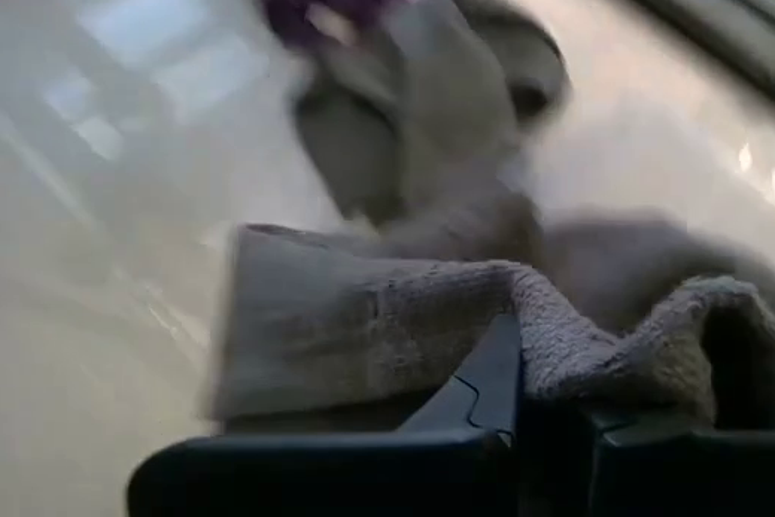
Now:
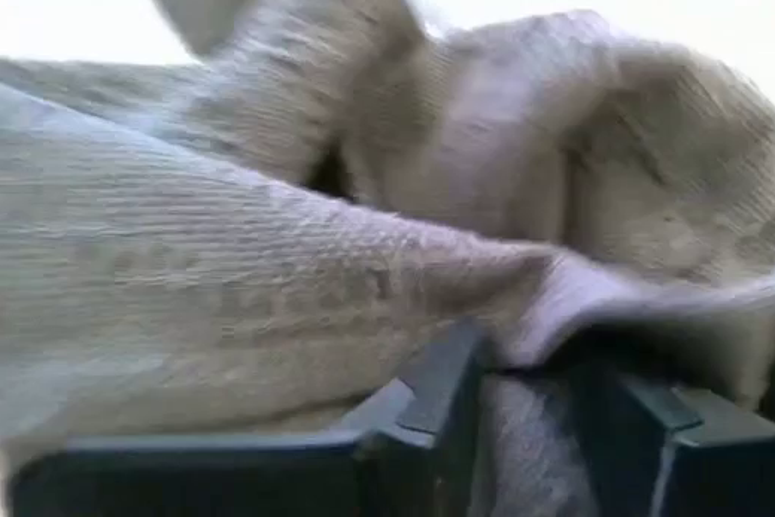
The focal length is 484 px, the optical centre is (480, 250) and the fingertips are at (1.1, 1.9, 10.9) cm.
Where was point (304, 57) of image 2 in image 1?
[462, 230]
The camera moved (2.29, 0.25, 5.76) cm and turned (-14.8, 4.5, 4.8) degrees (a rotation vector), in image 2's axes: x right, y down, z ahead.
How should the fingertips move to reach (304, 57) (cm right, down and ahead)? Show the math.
Same point in image 1: (462, 230)
Lens distortion: small
Corrected for the turn = (462, 230) rotated by (14.8, -4.5, -4.8) degrees = (415, 103)
Disparity in x = 415 - 304 = 111 px
Pixels from centre = 415 - 480 = -65 px
Depth = (focal length · move right - pixels from centre · move ahead) / disparity = (484 · 2.29 - (-65) · 5.76) / 111 = (1108.36 - (-374.4)) / 111 = 1482.76 / 111 = 13.4 cm
Right of the camera = (x - centre x) · depth / focal length = (304 - 480) · 13.4 / 484 = -4.9 cm
Down from the camera = (y - centre y) · depth / focal length = (57 - 250) · 13.4 / 484 = -5.3 cm
From the fingertips = (right, down, depth) - fingertips = (-4.9, -5.3, 13.4) - (1.1, 1.9, 10.9) = (-6.0, -7.2, 2.5) cm
Between the fingers? no
